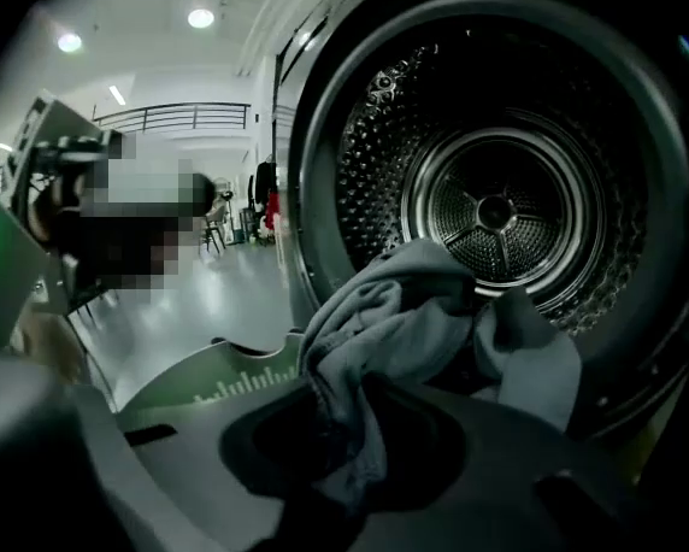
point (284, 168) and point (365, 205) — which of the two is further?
point (365, 205)

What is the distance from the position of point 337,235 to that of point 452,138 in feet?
1.601

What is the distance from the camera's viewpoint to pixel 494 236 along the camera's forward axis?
0.429m

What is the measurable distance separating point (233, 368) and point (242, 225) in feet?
14.491

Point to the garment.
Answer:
[407, 317]

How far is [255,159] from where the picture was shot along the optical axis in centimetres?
357.9

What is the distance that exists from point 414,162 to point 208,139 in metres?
5.341

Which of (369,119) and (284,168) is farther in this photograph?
(369,119)

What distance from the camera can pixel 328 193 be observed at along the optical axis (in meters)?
0.298

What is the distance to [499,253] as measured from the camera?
42.6 centimetres

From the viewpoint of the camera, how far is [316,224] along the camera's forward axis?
30.0 centimetres

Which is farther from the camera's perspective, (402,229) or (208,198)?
(402,229)

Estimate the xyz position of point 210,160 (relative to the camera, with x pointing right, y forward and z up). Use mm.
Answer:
(-3566, 3768, 3108)

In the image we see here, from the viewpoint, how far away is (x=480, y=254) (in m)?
0.474

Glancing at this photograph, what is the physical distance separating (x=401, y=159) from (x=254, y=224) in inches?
132.04

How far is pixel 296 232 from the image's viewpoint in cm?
32.0

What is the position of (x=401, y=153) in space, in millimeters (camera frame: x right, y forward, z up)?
(173, 486, 375)

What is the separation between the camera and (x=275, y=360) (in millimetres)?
254
